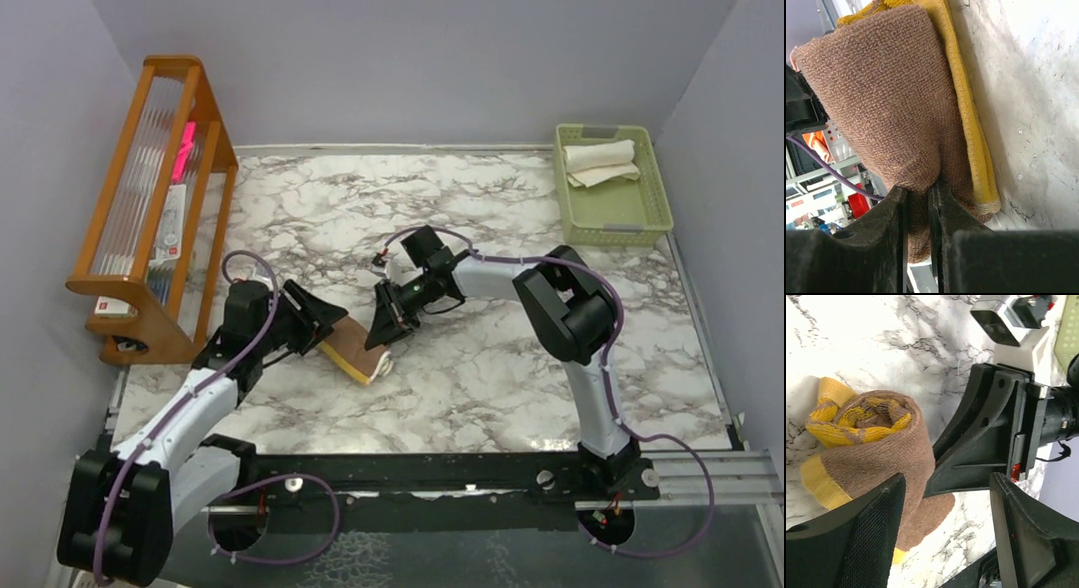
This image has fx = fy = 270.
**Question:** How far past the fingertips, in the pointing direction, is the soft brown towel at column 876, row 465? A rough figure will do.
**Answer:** 11 mm.

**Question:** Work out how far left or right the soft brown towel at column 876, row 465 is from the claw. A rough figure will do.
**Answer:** Left: 43 mm.

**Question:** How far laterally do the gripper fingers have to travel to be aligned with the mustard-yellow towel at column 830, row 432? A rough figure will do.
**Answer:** Left: 68 mm.

